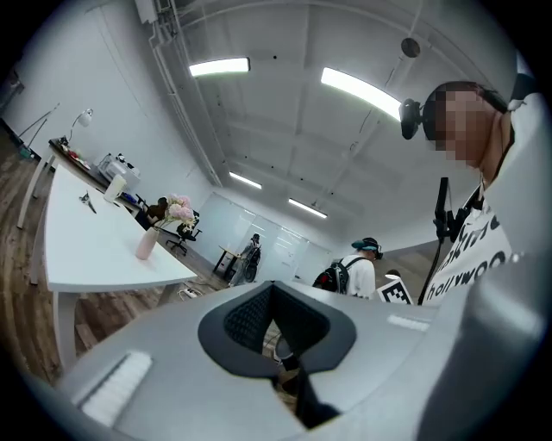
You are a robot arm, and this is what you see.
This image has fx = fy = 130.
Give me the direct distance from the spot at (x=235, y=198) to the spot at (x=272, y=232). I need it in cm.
~210 centimeters
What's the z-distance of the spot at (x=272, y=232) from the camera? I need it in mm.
~4746 millimeters
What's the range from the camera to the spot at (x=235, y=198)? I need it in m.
~5.27 meters
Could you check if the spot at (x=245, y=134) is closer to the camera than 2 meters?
Nope
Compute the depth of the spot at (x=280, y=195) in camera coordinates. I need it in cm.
~541 centimeters
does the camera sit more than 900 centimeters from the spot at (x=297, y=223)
Nope
